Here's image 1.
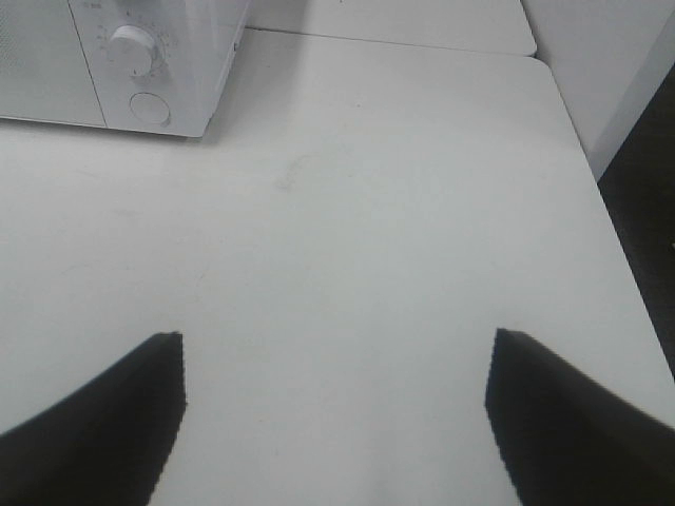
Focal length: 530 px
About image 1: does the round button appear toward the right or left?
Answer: left
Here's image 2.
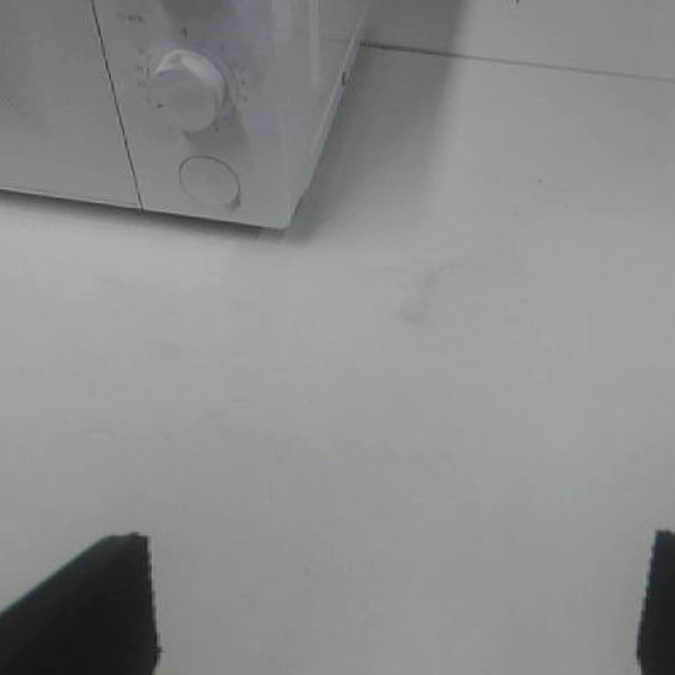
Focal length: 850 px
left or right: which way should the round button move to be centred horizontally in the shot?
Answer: right
